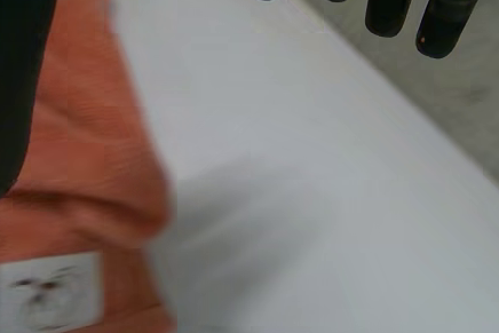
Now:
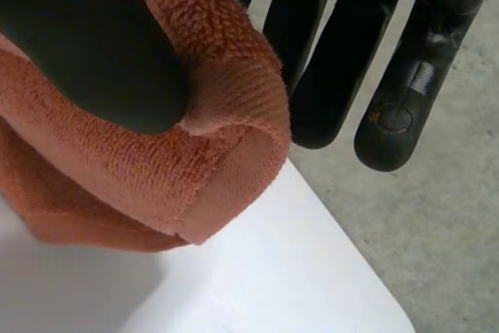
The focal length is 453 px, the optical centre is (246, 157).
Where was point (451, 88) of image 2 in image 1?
out of view
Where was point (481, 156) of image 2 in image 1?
out of view
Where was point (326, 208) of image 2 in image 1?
out of view
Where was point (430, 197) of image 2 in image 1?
out of view
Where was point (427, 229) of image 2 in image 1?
out of view
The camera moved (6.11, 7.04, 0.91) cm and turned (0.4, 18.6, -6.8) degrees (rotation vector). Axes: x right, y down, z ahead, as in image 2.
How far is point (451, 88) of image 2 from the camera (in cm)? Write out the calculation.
In image 1: out of view, so can't triangulate
Estimated depth ≈ 60.1 cm
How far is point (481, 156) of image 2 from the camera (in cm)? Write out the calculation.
In image 1: out of view, so can't triangulate
Estimated depth ≈ 60.6 cm
